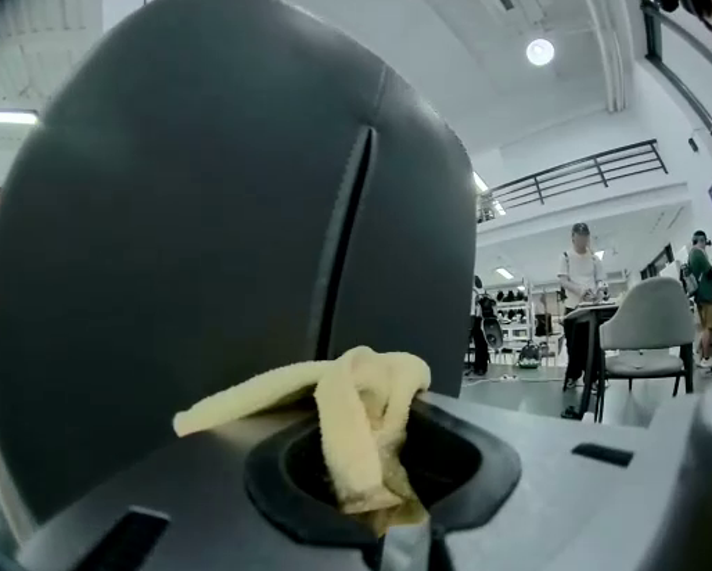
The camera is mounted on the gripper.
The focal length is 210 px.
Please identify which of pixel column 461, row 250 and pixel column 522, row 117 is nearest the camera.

pixel column 461, row 250

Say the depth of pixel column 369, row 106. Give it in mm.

116

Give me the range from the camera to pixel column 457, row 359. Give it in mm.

197

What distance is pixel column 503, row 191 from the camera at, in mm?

3856

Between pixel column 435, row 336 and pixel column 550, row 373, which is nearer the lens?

pixel column 435, row 336

